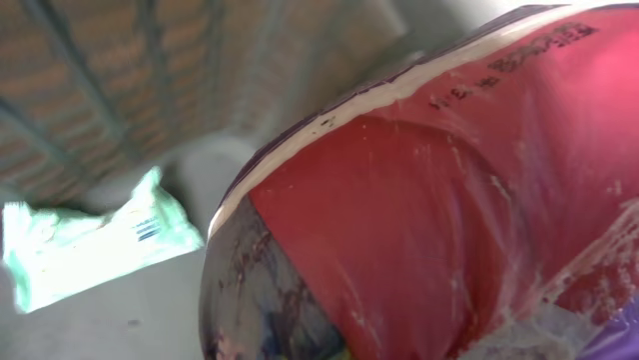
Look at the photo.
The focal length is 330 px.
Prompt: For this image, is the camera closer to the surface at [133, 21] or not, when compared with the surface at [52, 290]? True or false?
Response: true

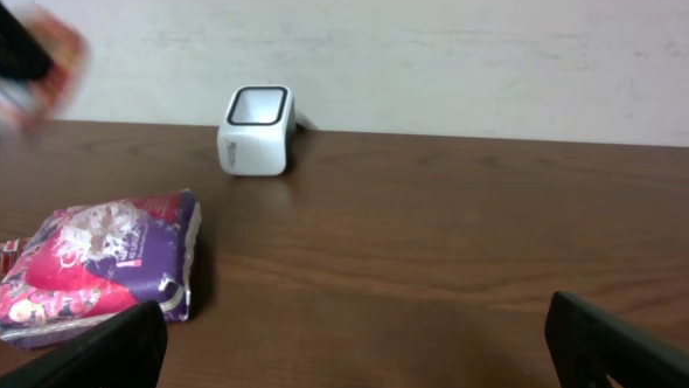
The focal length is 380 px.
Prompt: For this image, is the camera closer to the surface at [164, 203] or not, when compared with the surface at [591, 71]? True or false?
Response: true

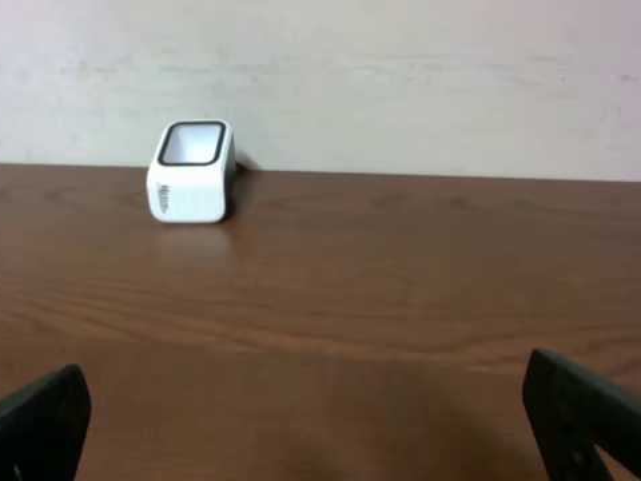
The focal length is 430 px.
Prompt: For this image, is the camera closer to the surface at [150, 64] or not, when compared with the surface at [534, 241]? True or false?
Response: false

